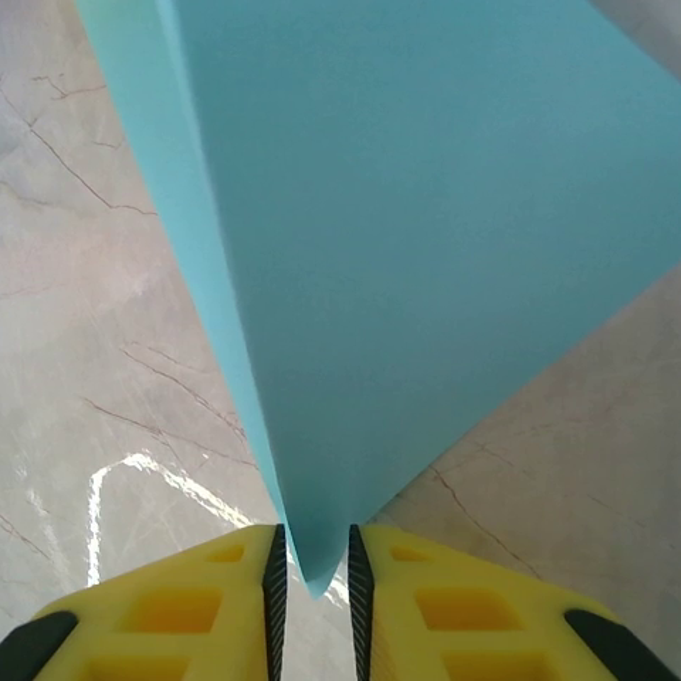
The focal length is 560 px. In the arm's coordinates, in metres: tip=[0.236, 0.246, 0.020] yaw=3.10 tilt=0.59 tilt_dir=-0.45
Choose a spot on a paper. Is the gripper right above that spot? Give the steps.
Paper: at (410, 195)
Spot straight below the gripper: (339, 531)
Offset right in the image ≈ 0.014 m
Offset up in the image ≈ 0.057 m
Image right, in the arm's axes = (cos(yaw), sin(yaw)) = (cos(3.10), sin(3.10)) = (-0.999, 0.042)
Image up, in the arm's axes = (-sin(yaw), cos(yaw)) = (-0.042, -0.999)
Move = offset right × image right + offset up × image up = 0.014 × (-0.999, 0.042) + 0.057 × (-0.042, -0.999) = (-0.016, -0.056) m
Goal = tip + move = (0.236, 0.246) + (-0.016, -0.056) = (0.220, 0.190) m
Distance to move = √((-0.016)² + (-0.056)²) = 0.058 m
Lined up (within 0.02 m)? 0.058 ≥ 0.02, so no
